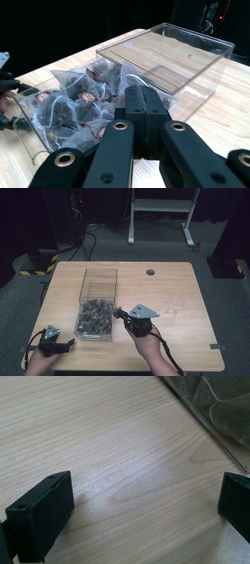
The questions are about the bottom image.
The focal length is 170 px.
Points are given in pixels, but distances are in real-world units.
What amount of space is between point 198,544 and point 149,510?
0.04 m

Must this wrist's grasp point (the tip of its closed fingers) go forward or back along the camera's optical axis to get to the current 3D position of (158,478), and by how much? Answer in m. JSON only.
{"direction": "forward", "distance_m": 0.026}

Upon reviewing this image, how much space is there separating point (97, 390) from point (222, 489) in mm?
152

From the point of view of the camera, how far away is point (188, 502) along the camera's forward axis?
5.18 inches

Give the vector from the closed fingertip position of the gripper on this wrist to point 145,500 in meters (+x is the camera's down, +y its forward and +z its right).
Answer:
(0.016, 0.019, 0.003)

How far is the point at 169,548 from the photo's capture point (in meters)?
0.12

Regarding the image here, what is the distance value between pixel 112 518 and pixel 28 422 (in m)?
0.12

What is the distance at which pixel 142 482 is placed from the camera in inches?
5.43

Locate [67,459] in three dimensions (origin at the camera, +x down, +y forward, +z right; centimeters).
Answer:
(-0.9, 14.5, -4.9)

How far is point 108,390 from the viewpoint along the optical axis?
0.18m

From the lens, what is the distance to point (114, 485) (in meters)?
0.14

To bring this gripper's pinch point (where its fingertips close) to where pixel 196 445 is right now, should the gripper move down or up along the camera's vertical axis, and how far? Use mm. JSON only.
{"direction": "up", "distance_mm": 29}

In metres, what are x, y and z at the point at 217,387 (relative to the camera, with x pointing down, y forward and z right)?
(-0.072, 0.145, 0.081)

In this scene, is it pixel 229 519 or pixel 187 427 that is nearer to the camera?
pixel 229 519

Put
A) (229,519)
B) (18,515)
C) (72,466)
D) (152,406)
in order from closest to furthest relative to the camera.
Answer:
(18,515)
(229,519)
(72,466)
(152,406)

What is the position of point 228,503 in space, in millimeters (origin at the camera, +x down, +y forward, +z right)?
(19, 94, 58)

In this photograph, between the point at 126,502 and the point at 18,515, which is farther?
the point at 126,502

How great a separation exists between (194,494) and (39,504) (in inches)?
4.41

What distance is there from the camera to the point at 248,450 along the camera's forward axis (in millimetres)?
147

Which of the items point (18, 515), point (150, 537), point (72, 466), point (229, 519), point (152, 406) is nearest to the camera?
point (18, 515)

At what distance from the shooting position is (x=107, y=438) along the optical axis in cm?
15.5

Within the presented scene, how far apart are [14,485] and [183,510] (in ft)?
0.44

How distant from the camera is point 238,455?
0.15 meters

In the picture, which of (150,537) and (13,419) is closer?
(150,537)

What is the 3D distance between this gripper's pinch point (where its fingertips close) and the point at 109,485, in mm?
35

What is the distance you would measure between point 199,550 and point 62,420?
0.521 feet

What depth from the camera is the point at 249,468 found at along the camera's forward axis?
141mm
